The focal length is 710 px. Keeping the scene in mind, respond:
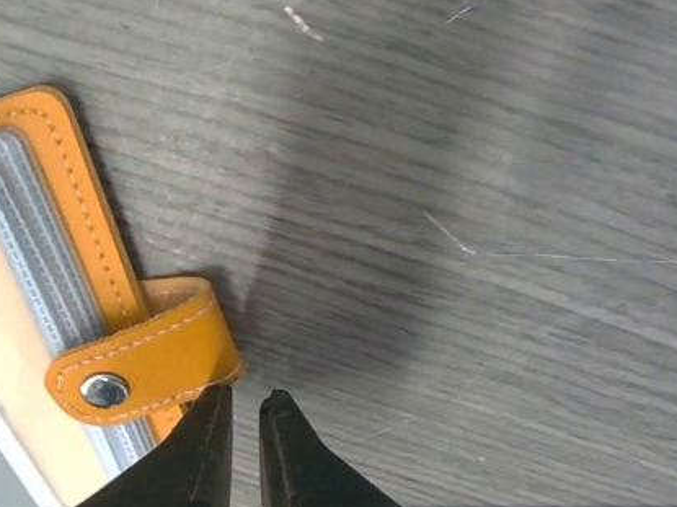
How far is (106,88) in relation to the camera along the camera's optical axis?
12.8 cm

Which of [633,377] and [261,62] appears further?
[633,377]

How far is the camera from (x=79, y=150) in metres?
0.127

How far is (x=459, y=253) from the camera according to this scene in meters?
0.139

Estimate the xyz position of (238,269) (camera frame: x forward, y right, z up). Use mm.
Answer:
(142, -20, -3)

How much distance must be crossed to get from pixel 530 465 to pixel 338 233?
6.9cm

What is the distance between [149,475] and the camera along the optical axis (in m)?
0.090

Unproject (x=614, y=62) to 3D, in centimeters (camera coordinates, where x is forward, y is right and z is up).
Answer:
(12.5, 4.5, 3.1)

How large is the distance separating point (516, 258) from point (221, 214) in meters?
0.057

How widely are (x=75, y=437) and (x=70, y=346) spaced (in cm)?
2.6

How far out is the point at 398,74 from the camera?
0.126 m

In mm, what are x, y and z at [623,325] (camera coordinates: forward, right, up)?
(144, 55, -14)

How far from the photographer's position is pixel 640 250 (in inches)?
5.43

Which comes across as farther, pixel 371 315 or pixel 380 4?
pixel 371 315

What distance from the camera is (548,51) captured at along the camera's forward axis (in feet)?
0.409

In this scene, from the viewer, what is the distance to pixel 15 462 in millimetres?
154

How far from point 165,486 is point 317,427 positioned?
2.88 inches

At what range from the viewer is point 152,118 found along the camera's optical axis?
13.0cm

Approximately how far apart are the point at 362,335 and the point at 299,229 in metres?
0.027

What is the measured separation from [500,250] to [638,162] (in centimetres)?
2.8

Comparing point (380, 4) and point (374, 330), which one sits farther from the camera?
point (374, 330)
